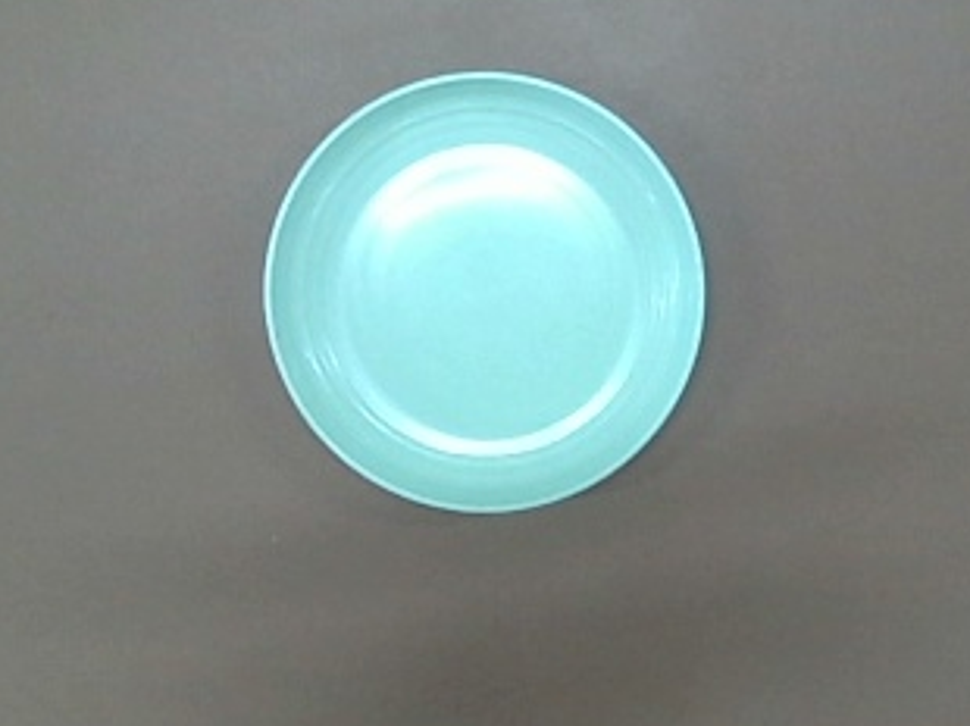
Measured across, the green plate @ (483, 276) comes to 0.195 meters.
